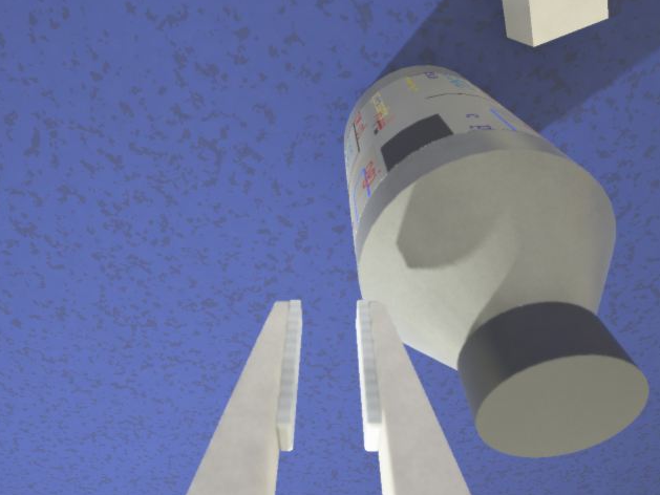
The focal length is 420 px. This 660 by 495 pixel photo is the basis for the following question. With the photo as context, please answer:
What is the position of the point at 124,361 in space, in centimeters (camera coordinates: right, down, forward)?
(-13.4, 7.4, 27.2)

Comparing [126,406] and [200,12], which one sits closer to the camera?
[200,12]

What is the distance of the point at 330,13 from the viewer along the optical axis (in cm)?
16.3

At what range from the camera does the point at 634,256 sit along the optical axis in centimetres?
23.0

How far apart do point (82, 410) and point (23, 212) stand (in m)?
0.164

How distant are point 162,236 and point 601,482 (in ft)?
1.379

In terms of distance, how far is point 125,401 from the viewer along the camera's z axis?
0.967 feet

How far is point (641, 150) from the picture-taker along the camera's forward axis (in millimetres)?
196

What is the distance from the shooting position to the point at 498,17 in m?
0.164

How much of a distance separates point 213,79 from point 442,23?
0.096 metres

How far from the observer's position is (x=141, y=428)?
313 mm

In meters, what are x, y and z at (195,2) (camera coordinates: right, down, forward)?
(-0.052, -0.094, 0.160)

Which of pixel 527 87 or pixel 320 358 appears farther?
pixel 320 358

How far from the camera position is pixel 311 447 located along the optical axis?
0.330 meters

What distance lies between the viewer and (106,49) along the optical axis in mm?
169

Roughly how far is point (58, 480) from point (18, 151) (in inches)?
11.93

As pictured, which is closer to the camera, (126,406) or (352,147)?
(352,147)
